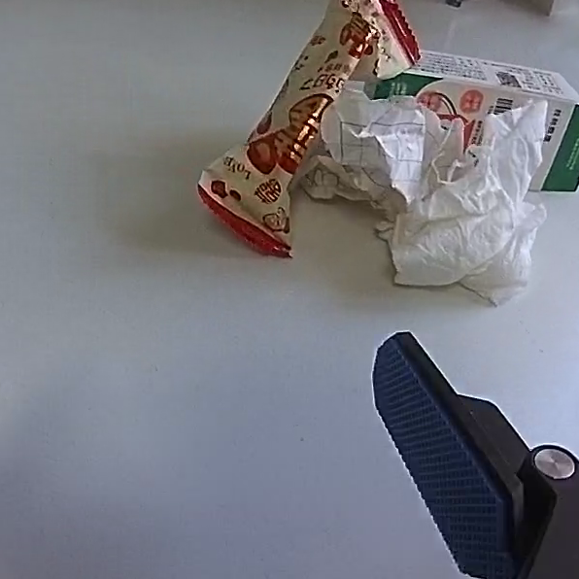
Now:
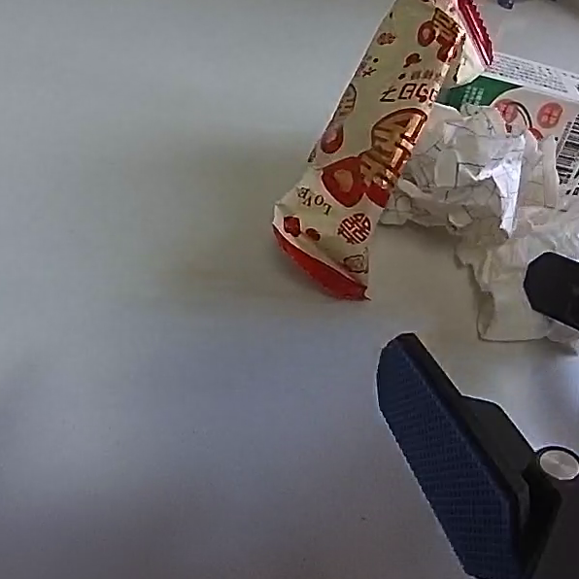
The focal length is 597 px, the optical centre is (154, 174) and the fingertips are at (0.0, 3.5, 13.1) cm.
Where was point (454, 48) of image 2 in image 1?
[365, 45]
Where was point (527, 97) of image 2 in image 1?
[449, 87]
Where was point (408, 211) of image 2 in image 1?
[334, 186]
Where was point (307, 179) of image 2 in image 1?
[234, 151]
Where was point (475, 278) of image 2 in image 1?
[391, 239]
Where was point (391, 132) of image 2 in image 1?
[301, 113]
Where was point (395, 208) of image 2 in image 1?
[322, 184]
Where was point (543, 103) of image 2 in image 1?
[464, 91]
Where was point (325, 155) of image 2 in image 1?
[256, 135]
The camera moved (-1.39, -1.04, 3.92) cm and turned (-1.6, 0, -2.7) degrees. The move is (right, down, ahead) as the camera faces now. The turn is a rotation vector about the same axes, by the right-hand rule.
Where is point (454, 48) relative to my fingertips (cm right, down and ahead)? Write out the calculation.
Same point in image 1: (365, 45)
Lens distortion: too large to triangulate
Depth by eye ≈ 16.7 cm
Right of the camera ≈ 9.4 cm
Down from the camera ≈ -3.9 cm
From the fingertips = (right, down, depth) − fingertips = (9.4, -3.9, 16.7) − (0.0, 3.5, 13.1) = (9.4, -7.4, 3.6) cm
Is that point where the fingertips would close? no
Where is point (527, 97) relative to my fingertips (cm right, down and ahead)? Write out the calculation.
Same point in image 1: (449, 87)
Lens distortion: too large to triangulate
Depth by eye ≈ 19.1 cm
Right of the camera ≈ 14.0 cm
Down from the camera ≈ -2.9 cm
From the fingertips = (right, down, depth) − fingertips = (14.0, -2.9, 19.1) − (0.0, 3.5, 13.1) = (14.0, -6.4, 6.0) cm
Is that point where the fingertips would close? no
